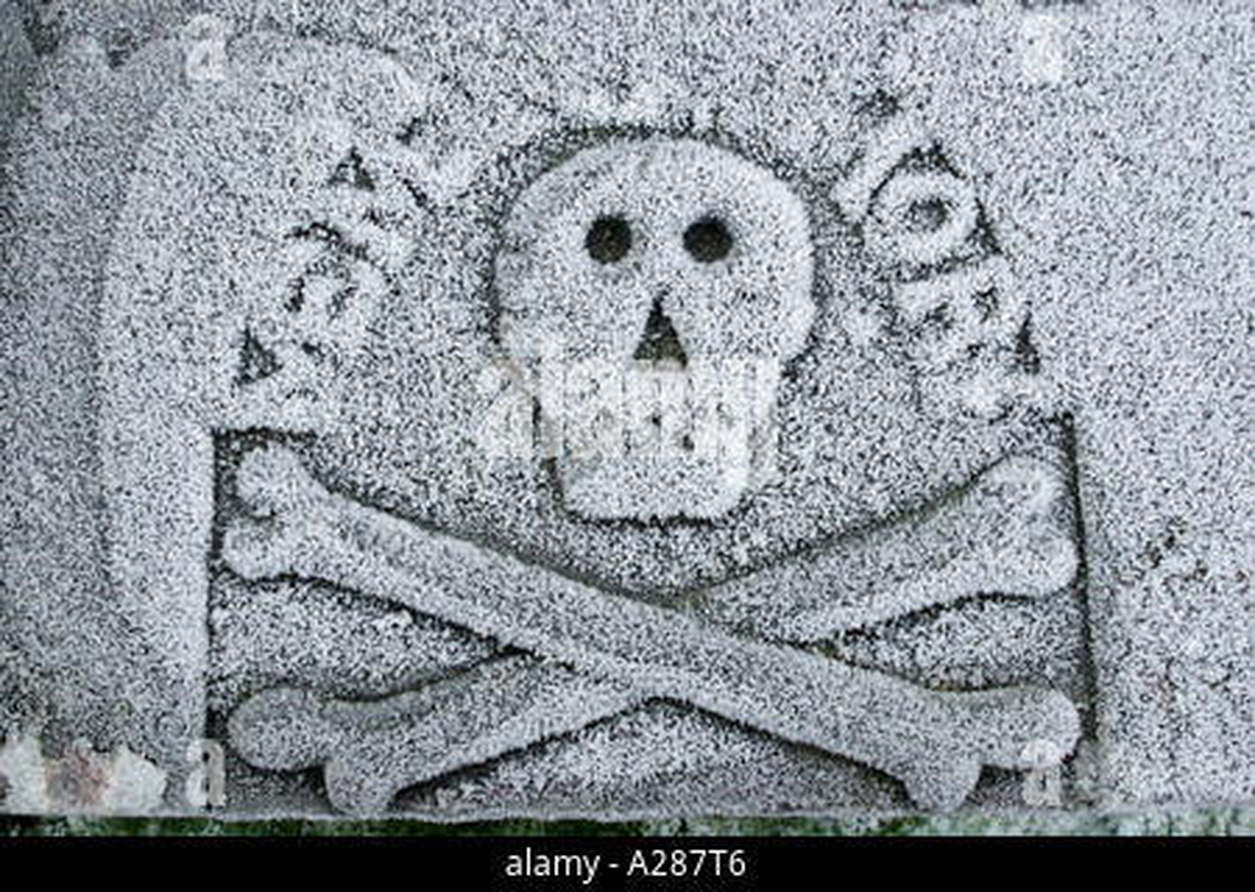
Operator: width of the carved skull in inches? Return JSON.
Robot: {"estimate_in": 5.2}
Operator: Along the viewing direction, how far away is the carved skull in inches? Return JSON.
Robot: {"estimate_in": 29.6}
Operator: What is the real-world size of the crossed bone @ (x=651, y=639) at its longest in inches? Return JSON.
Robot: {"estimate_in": 14.1}
